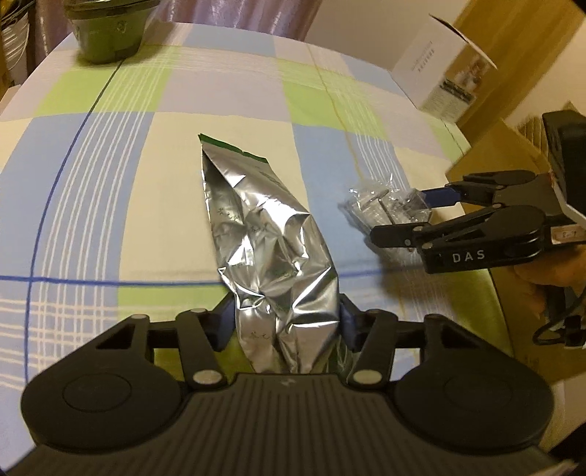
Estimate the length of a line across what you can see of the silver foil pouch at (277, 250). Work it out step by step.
Actual span ~ 6.1 cm
Endpoints: (217, 268), (322, 237)
Span in pixels = sqrt((322 - 217)**2 + (268 - 237)**2) = 109 px
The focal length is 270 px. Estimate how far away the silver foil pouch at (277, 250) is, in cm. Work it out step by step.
Depth = focal length * actual span / span in pixels = 270 * 6.1 / 109 = 15.1 cm
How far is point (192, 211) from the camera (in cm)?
19.3
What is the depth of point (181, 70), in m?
0.276
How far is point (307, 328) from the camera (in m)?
0.126
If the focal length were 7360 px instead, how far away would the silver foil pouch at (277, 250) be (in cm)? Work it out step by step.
Depth = focal length * actual span / span in pixels = 7360 * 6.1 / 109 = 411.9 cm
